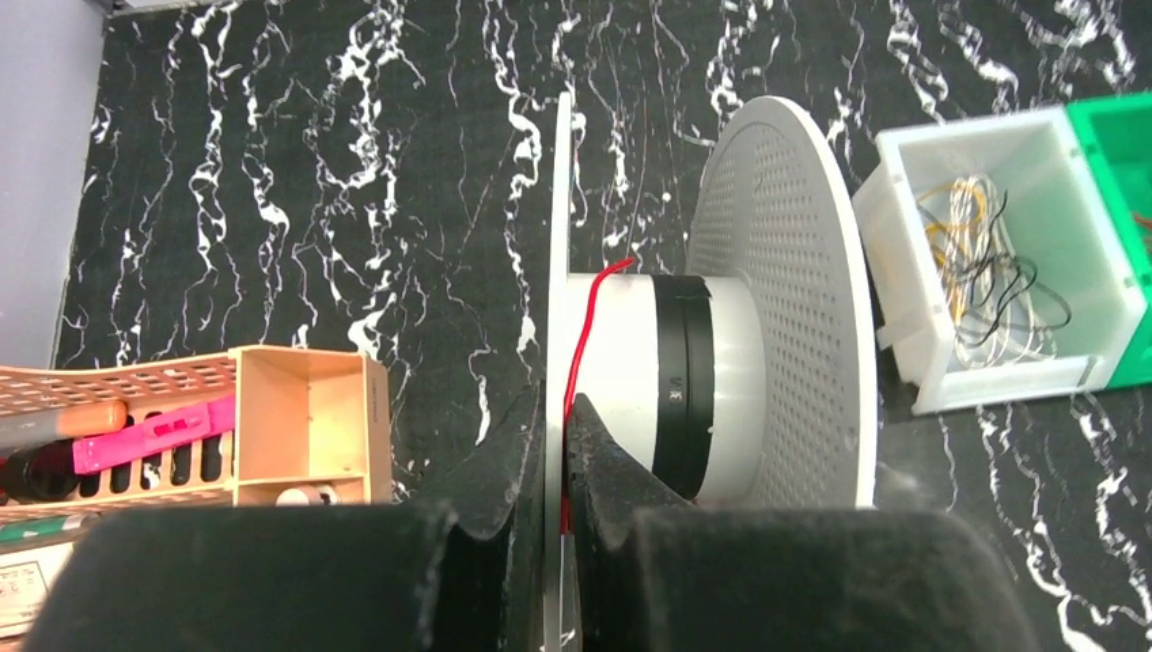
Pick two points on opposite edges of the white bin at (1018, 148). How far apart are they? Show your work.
Real span ≈ 18.3 cm
Edges: (981, 119), (1019, 399)
Apparent span = √((1019 - 981)² + (399 - 119)²) = 283 px
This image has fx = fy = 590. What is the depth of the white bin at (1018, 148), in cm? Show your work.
Depth = focal length × real span / apparent span = 590 × 18.3 / 283 = 38.2 cm
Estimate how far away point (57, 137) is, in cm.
51.9
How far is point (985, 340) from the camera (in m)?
0.40
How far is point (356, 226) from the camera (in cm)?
47.9
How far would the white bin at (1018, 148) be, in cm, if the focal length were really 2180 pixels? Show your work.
Depth = focal length × real span / apparent span = 2180 × 18.3 / 283 = 141.0 cm
